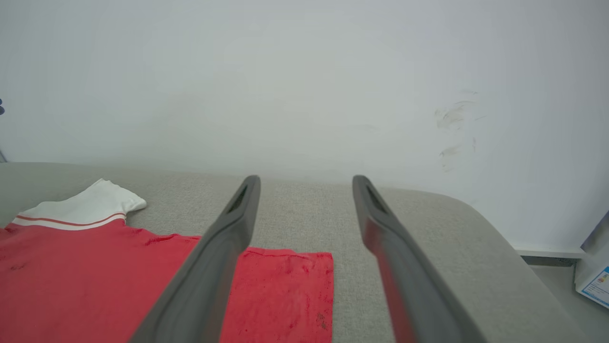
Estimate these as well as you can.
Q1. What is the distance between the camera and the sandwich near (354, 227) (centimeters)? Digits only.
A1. not in the image

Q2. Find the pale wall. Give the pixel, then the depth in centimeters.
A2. (305, 85), 53.3 centimeters

